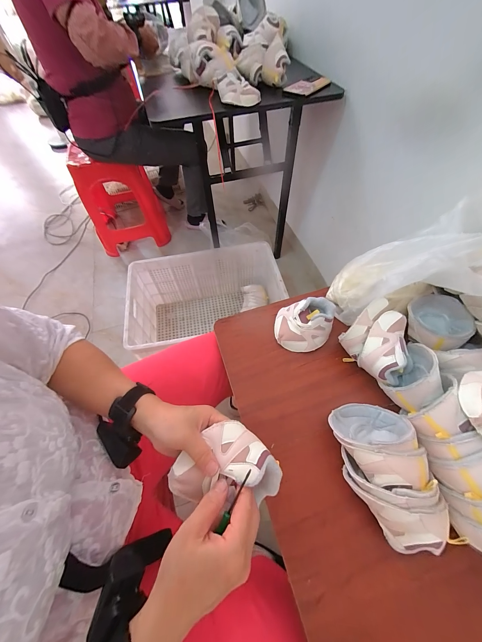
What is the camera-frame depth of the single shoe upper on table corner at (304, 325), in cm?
51.9
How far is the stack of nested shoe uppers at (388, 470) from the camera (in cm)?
36.7
